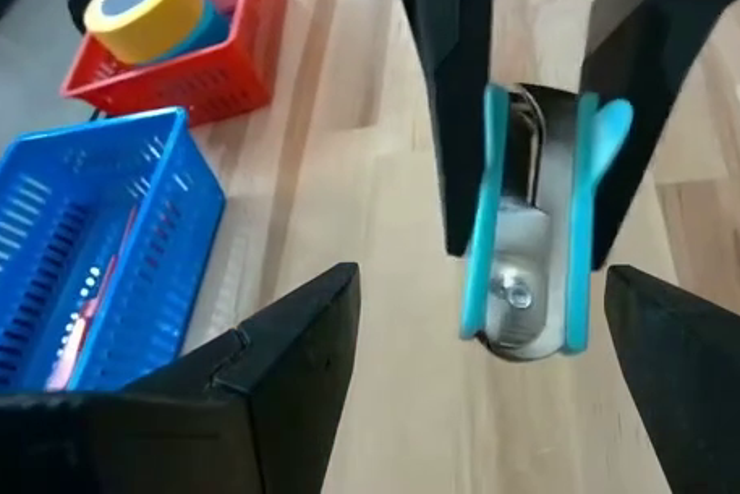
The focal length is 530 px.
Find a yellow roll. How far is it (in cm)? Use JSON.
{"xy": [141, 15], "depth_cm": 28.0}
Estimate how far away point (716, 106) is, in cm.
24.0
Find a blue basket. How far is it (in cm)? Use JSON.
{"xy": [17, 276], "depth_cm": 26.8}
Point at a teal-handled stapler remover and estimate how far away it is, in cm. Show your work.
Position in the image: (556, 136)
Edges: (520, 360), (561, 91)
Size in pixels = √((561 − 520)² + (360 − 91)²) = 272 px
Physical size ≈ 5.4 cm
Distance from the camera = focal length × physical size ÷ size in pixels = 530 × 5.4 ÷ 272 = 10.5 cm
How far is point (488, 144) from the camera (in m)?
0.101
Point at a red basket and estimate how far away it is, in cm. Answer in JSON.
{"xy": [217, 80], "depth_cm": 30.2}
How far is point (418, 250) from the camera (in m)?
0.243
